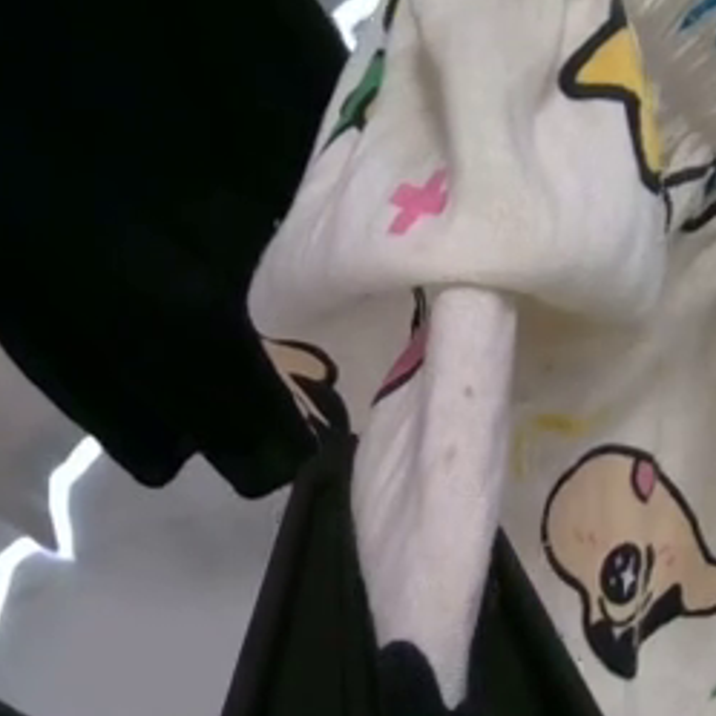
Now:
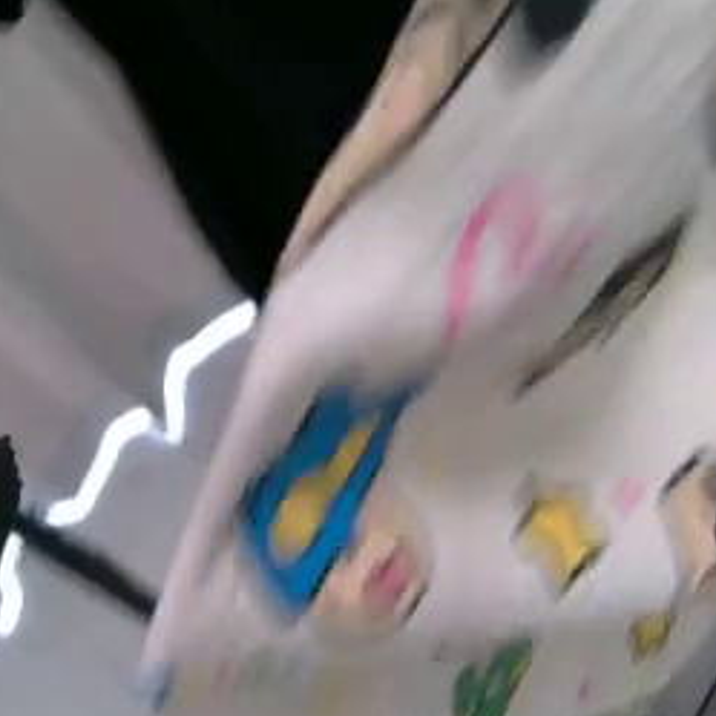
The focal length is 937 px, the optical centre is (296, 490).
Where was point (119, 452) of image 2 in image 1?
[10, 580]
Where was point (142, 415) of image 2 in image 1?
[29, 541]
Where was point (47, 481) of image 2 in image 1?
out of view
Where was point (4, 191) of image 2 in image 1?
out of view
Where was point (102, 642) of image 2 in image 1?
out of view
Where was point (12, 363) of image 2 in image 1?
out of view
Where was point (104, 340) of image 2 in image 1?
out of view
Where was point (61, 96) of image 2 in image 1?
out of view
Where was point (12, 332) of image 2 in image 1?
out of view
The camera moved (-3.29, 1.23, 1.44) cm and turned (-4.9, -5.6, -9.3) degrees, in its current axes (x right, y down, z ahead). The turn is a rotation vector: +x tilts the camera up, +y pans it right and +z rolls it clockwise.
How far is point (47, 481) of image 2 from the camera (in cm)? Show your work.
In image 1: out of view, so can't triangulate
Depth by eye: about 158.2 cm
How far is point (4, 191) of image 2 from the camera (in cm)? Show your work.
In image 1: out of view, so can't triangulate
Depth by eye: about 139.2 cm
